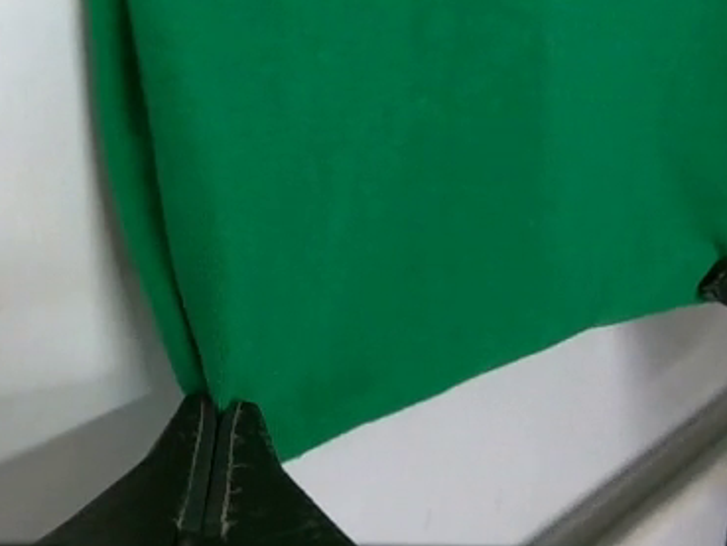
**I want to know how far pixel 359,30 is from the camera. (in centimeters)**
17.5 cm

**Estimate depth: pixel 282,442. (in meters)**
0.176 m

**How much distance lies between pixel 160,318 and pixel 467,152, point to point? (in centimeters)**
9.5 cm

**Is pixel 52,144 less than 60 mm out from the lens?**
no

